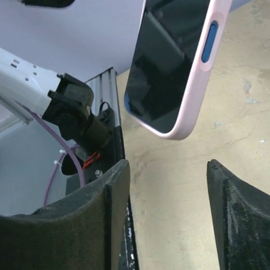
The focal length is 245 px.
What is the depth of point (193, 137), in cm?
41.8
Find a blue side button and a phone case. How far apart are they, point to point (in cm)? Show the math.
Blue side button: pixel (207, 42), depth ≈ 11.5 cm
Phone case: pixel (202, 79), depth ≈ 12.0 cm
Offset across the image ≈ 1.6 cm
Depth offset = 12.0 − 11.5 = 0.5 cm
Straight-line distance = √(offset across the image² + depth offset²) = √(1.6² + 0.5²) = 1.7 cm
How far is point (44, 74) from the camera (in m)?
0.394
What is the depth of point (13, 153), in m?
0.646
